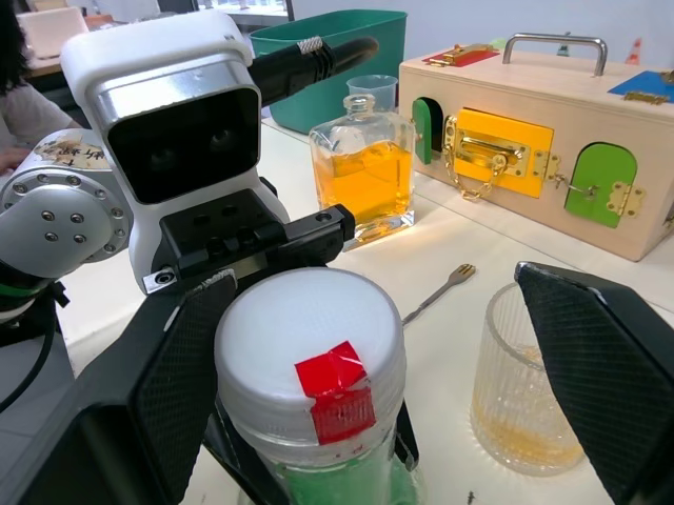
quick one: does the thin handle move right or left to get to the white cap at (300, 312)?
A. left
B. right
A. left
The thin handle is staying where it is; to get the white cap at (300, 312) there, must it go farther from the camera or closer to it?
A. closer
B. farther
B. farther
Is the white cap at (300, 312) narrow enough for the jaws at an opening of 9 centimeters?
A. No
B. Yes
B. Yes
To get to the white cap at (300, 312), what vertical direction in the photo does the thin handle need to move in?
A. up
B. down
B. down
